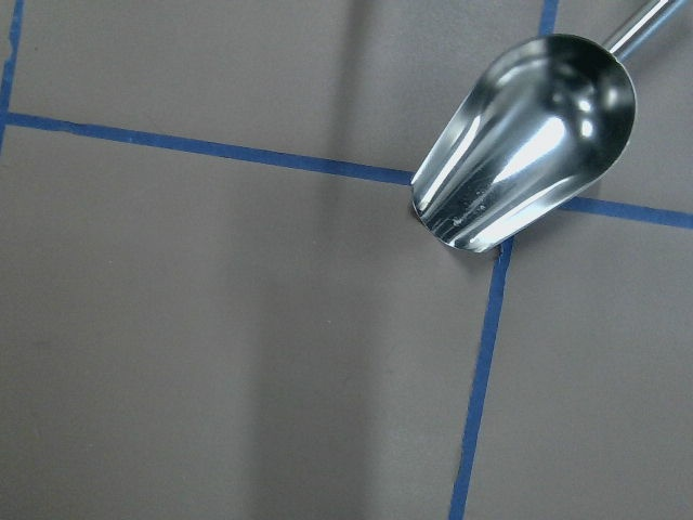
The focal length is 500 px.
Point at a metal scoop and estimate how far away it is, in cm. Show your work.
Position in the image: (543, 125)
Edges: (494, 63), (613, 162)
Apparent size = √((613 − 494)² + (162 − 63)²) = 155 px
Physical size ≈ 9.5 cm
Distance from the camera = focal length × physical size / apparent size = 500 × 9.5 / 155 = 30.6 cm
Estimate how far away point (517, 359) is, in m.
0.347
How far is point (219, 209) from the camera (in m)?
0.375
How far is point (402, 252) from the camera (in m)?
0.358
